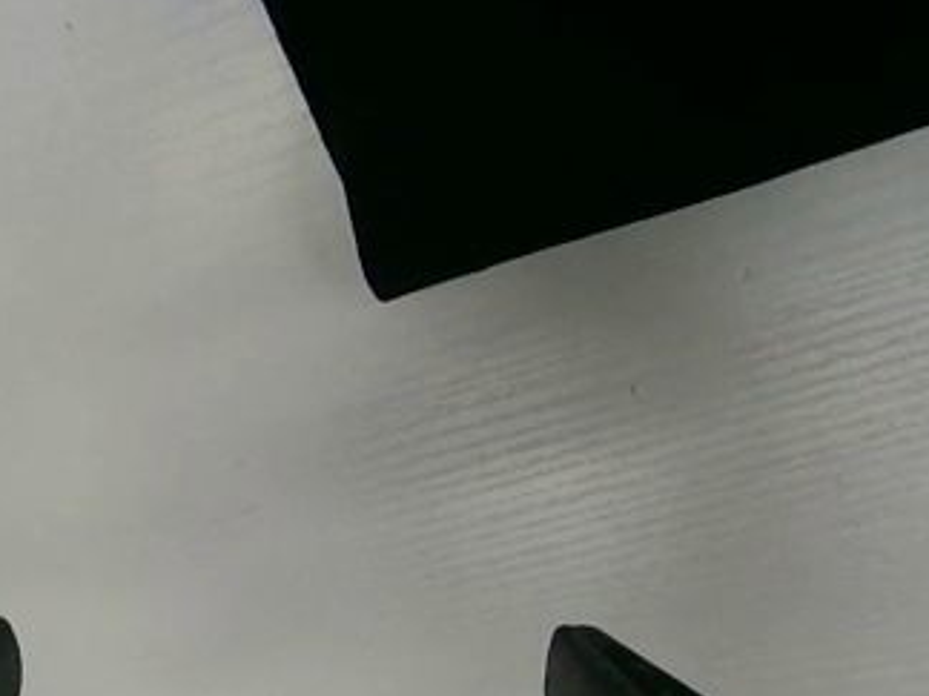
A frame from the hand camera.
Estimate how far the black cloth at (x=566, y=24) sits to the left or right of the gripper tips. Round it. Reply in plain English.
The side offset from the fingertips to the black cloth at (x=566, y=24) works out to 5 centimeters to the right.

How far must the end effector move forward until its tips are level with the black cloth at (x=566, y=24)? Round it. Reply in plain English.
The approach depth from the fingertips to the black cloth at (x=566, y=24) is about 10 centimeters.

